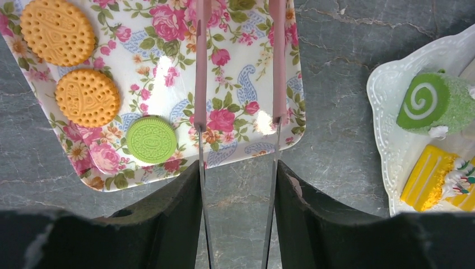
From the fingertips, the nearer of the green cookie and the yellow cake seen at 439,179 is the green cookie.
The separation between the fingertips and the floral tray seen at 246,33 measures 11.8 cm.
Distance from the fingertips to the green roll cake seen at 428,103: 19.4 cm.
